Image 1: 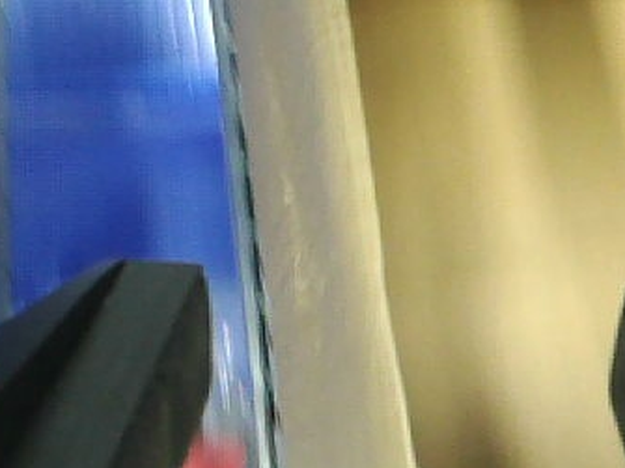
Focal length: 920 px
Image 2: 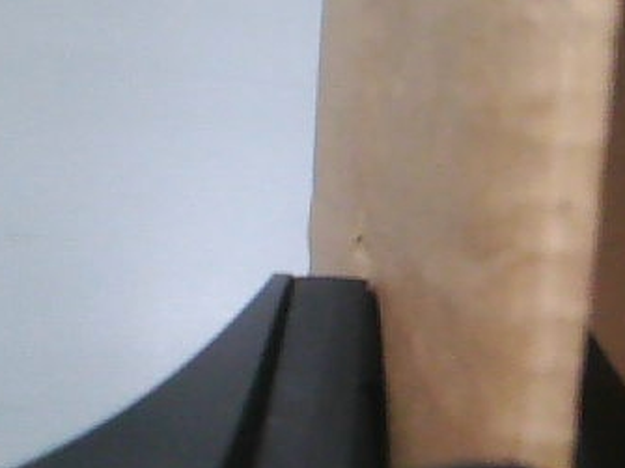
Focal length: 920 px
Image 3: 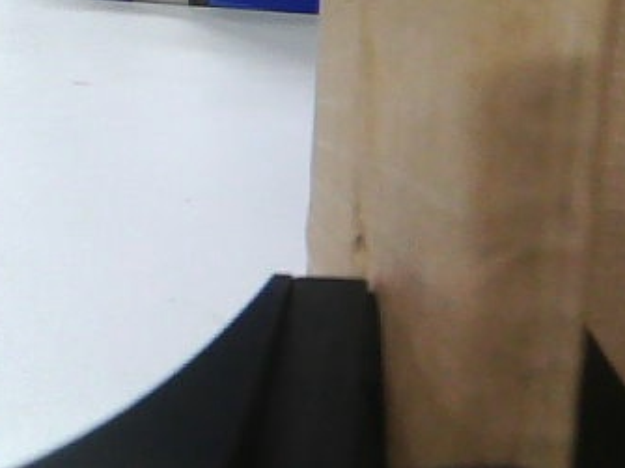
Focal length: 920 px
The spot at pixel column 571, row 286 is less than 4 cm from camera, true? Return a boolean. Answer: False
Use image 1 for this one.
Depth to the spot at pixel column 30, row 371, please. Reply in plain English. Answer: Close to 9.3 cm.
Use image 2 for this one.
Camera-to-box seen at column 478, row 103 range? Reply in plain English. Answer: 7.8 cm or so.
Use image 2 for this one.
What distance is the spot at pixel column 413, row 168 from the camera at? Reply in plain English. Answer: Somewhere near 10.0 cm.
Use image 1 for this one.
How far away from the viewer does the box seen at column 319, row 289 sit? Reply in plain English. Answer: 16.4 cm, roughly.
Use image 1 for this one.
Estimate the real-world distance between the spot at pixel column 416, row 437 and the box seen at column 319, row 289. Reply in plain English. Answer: My estimate is 21.3 cm.
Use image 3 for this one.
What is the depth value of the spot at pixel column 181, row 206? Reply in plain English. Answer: The depth is 65.7 cm.
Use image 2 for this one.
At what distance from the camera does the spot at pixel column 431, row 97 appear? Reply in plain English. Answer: It's 9.3 cm away.
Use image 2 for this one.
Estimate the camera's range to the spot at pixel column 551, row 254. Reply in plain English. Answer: Estimated at 7.2 cm.
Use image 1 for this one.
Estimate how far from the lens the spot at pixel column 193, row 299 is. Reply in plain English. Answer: Roughly 11.5 cm from the viewpoint.
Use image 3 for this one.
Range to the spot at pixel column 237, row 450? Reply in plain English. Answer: I'd estimate 7.7 cm.
